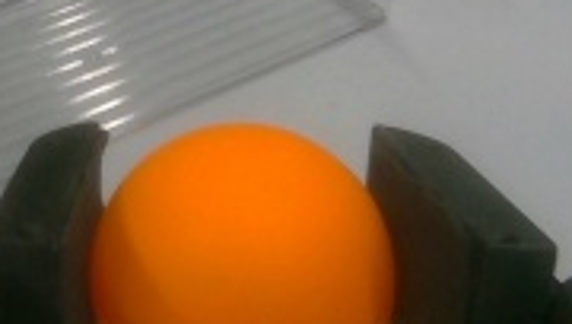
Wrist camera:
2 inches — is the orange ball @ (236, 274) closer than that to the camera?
No
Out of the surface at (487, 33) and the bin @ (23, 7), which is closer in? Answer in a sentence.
In the depth comparison of the surface at (487, 33) and the bin @ (23, 7), the closer one is the bin @ (23, 7).
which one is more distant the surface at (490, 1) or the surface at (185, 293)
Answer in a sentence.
Of the surface at (490, 1) and the surface at (185, 293), the camera is farther from the surface at (490, 1).
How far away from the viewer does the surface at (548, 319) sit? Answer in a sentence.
The z-distance from the camera to the surface at (548, 319) is 2.9 inches.
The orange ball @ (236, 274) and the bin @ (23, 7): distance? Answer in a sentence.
The Euclidean distance from the orange ball @ (236, 274) to the bin @ (23, 7) measures 6.3 inches.
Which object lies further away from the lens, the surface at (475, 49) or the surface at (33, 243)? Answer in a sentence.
Seen from the camera, of the surface at (475, 49) and the surface at (33, 243) the further one is the surface at (475, 49).
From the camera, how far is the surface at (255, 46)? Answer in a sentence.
From the look of it, the surface at (255, 46) is 10.8 inches from the camera.
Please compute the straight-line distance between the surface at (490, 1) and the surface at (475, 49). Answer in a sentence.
Between the surface at (490, 1) and the surface at (475, 49), the distance is 1.5 inches.
